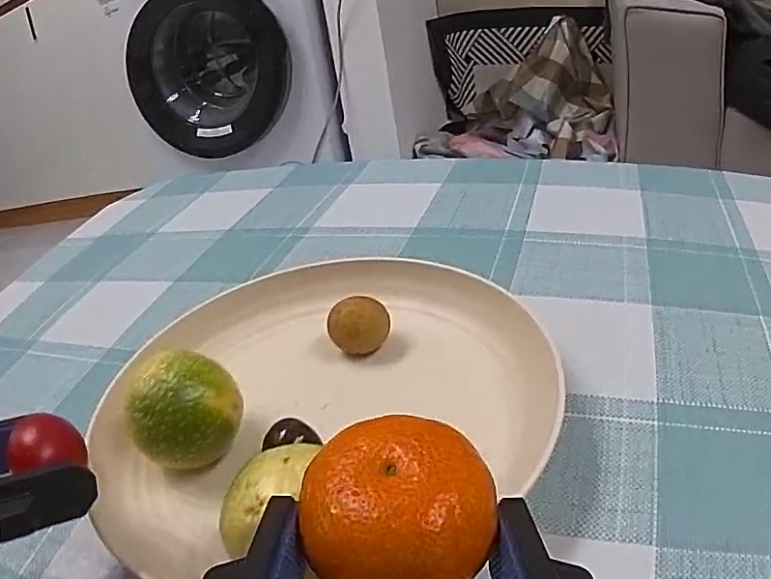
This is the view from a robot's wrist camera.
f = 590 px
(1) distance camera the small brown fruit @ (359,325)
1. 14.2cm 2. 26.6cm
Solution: 2. 26.6cm
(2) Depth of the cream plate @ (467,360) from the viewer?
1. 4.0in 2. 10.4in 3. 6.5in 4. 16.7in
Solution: 2. 10.4in
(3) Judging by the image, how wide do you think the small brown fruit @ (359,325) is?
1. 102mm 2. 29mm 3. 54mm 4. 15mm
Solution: 2. 29mm
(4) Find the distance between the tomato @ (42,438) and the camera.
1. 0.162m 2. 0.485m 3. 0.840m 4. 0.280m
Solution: 1. 0.162m
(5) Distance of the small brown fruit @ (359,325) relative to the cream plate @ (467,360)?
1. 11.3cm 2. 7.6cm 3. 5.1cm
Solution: 3. 5.1cm
